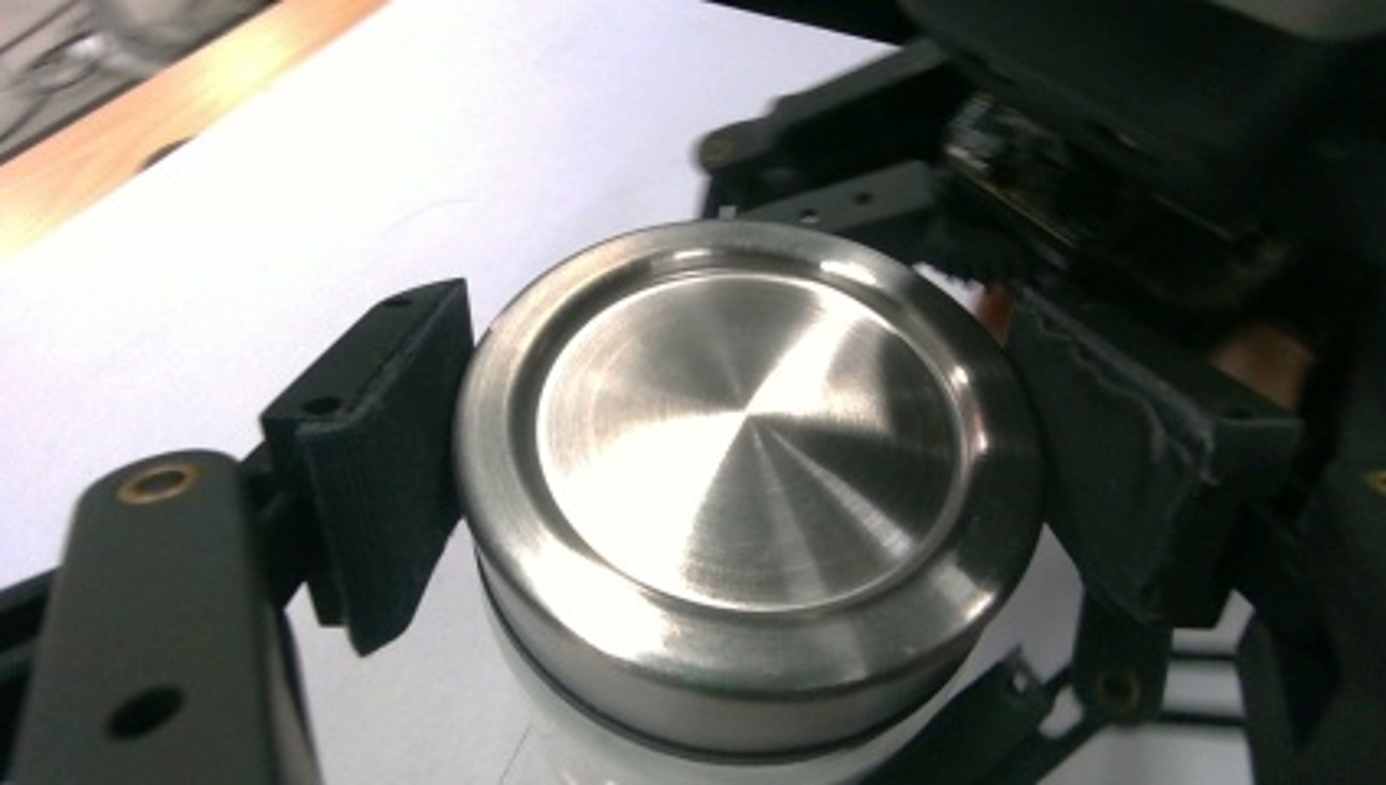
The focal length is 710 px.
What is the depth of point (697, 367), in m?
0.089
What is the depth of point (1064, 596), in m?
0.226
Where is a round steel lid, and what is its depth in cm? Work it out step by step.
Location: (746, 453)
Opposite edges: (465, 488), (1037, 488)
Size in pixels = 1037 - 465 = 572 px
Actual size ≈ 6.5 cm
Depth = focal length · actual size / size in pixels = 710 · 6.5 / 572 = 8.1 cm
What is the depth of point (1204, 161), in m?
0.071
